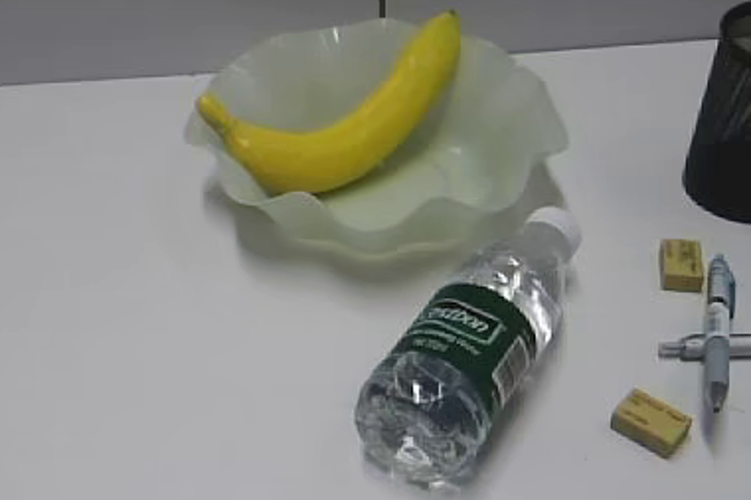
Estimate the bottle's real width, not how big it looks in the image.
5.6 centimeters
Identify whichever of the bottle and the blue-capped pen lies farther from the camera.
the blue-capped pen
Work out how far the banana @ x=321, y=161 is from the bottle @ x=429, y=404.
22.1 centimeters
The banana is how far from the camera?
57.4 centimeters
